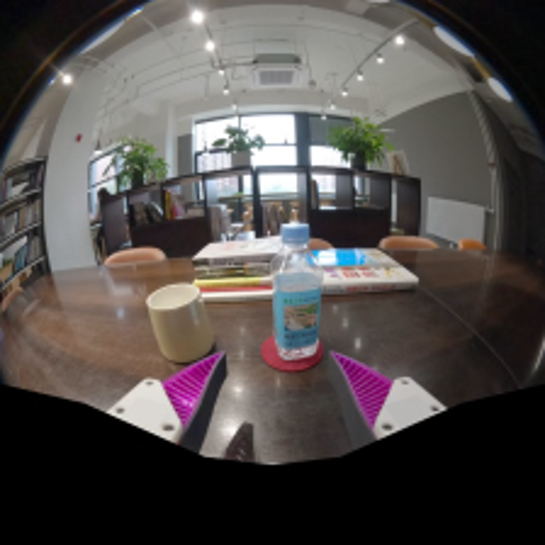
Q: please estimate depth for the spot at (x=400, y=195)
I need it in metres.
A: Estimated at 1.852 metres.
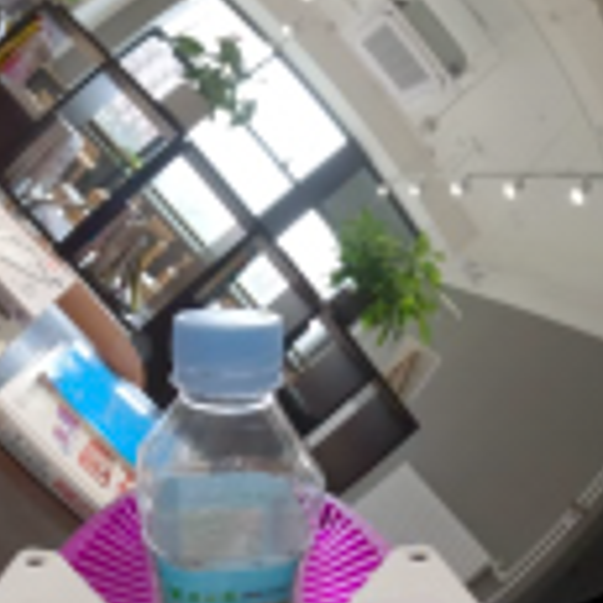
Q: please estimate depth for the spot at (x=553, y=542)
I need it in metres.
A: Estimated at 2.410 metres.
